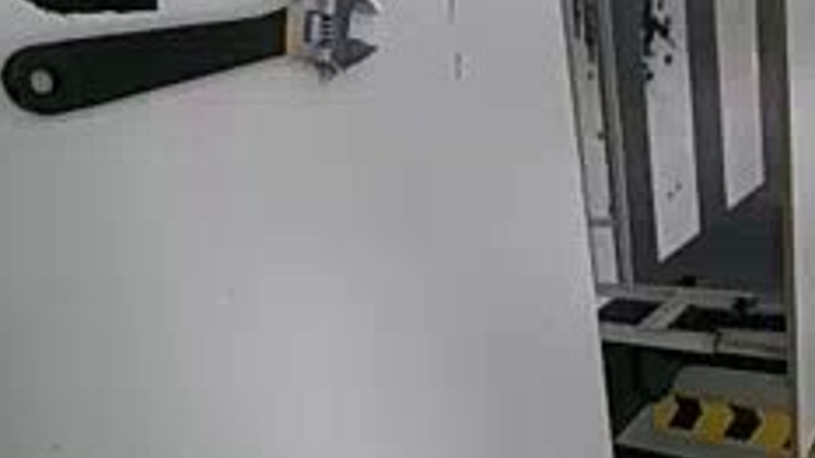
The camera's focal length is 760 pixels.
[INFO] the black handle width across: 22 millimetres
[INFO] the black handle z distance from camera: 281 millimetres
